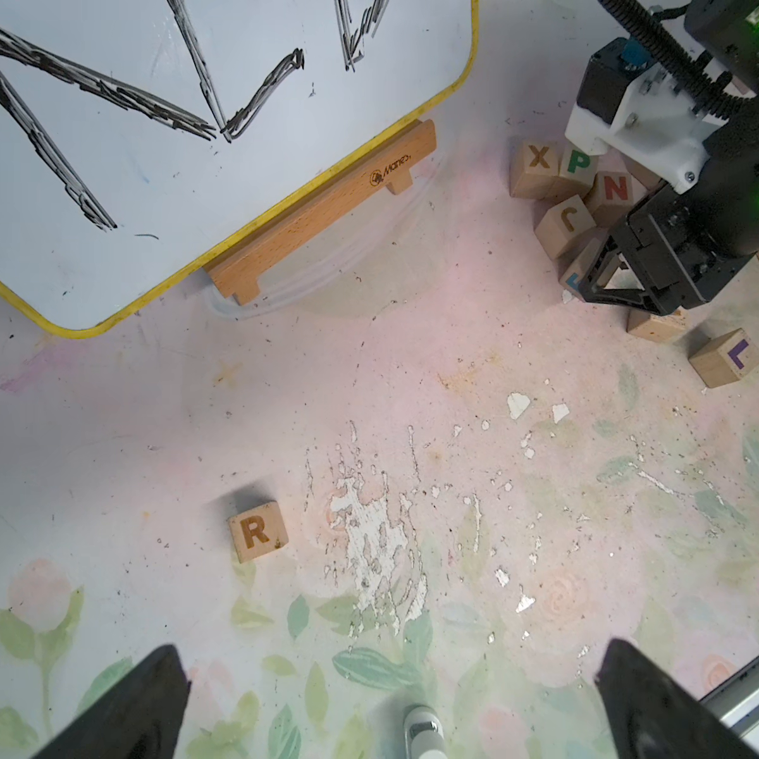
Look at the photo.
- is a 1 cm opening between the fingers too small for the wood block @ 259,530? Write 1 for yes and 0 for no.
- 1
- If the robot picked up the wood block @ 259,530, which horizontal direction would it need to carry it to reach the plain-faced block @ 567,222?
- right
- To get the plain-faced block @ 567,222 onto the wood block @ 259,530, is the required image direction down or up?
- down
